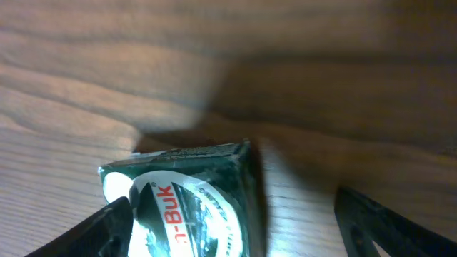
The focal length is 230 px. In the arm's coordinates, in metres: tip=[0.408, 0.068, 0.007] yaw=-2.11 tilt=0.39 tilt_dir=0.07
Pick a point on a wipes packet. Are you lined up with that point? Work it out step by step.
Wipes packet: pixel (189, 188)
Going straight down, the gripper lands at: (225, 212)
Gap right in the image ~ -0.011 m
Gap up in the image ~ 0.013 m
Image right, in the arm's axes = (cos(yaw), sin(yaw)) = (cos(-2.11), sin(-2.11)) = (-0.513, -0.858)
Image up, in the arm's axes = (-sin(yaw), cos(yaw)) = (0.858, -0.513)
Move = gap right * image right + gap up * image up = -0.011 * (-0.513, -0.858) + 0.013 * (0.858, -0.513) = (0.017, 0.003) m
Target = tip + move = (0.408, 0.068) + (0.017, 0.003) = (0.425, 0.071) m
Length of the move = sqrt(0.017**2 + 0.003**2) = 0.017 m
Lined up (within 0.02 m)? 0.017 < 0.02, so yes
